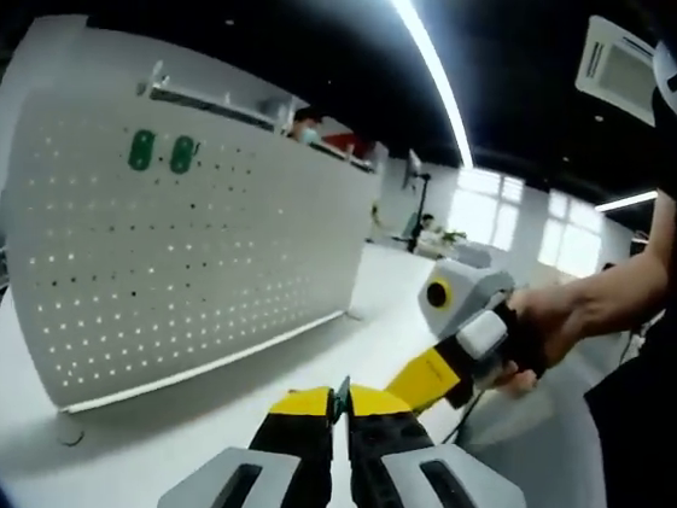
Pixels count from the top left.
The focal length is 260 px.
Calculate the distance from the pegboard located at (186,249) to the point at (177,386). Roughly 20.6 centimetres.
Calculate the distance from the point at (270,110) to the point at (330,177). Roughly 282.6 centimetres.
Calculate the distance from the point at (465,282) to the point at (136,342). Roughly 37.1 centimetres.
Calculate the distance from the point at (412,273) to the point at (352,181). Roughly 93.5 centimetres.
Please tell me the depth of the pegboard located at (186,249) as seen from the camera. Roughly 28.0 centimetres.
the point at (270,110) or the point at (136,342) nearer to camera The point at (136,342).
